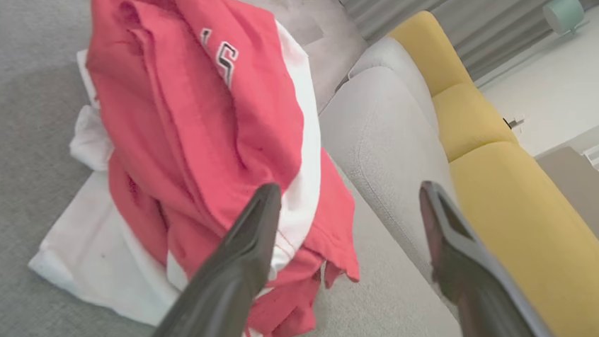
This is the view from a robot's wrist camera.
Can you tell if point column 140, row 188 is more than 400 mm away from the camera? no
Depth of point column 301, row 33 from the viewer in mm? ~1872 mm
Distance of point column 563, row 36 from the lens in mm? ~2762 mm
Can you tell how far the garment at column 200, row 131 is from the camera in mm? ~157 mm
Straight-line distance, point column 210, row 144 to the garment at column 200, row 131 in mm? ~7 mm
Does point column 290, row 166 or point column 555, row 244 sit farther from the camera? point column 555, row 244
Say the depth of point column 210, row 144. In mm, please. ~159 mm
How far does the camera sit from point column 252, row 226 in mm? ~90 mm
